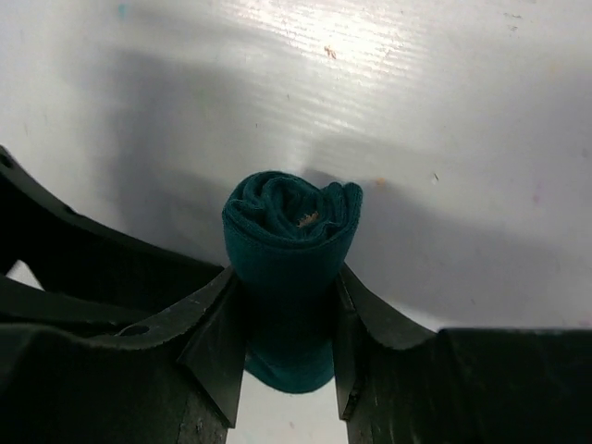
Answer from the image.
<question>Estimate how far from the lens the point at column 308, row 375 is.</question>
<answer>142mm.</answer>
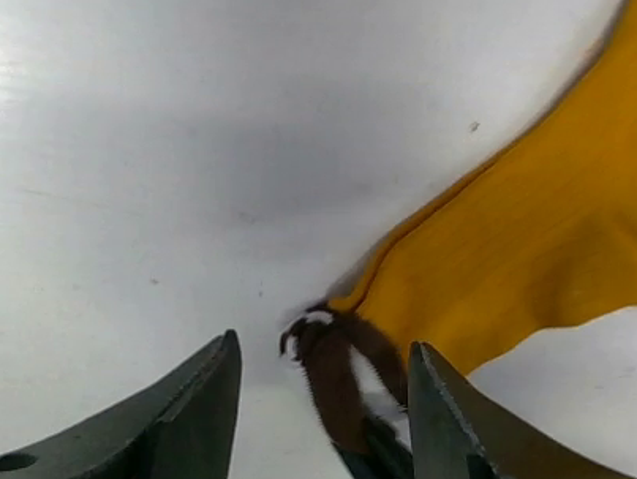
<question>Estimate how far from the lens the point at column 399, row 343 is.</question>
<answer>227mm.</answer>
